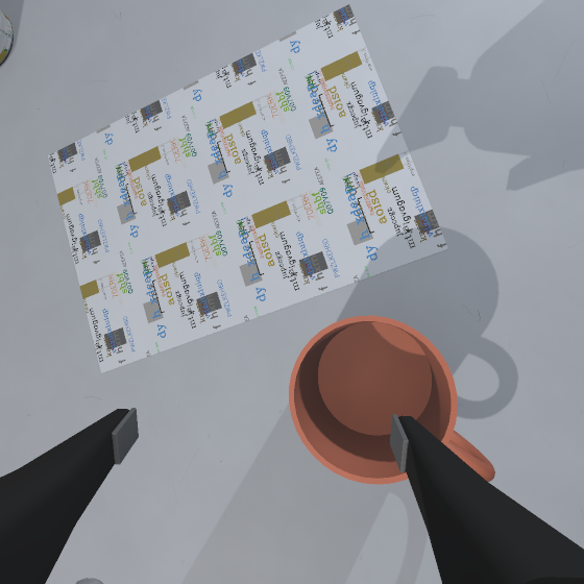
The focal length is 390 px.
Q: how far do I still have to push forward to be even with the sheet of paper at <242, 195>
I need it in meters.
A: around 0.214 m
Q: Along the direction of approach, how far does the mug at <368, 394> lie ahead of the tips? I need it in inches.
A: around 5.6 in
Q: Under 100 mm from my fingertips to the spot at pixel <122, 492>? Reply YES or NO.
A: NO
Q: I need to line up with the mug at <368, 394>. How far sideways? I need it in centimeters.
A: right by 6.1 cm
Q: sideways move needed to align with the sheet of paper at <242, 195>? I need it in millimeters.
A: left by 35 mm
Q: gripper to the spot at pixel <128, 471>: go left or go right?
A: left
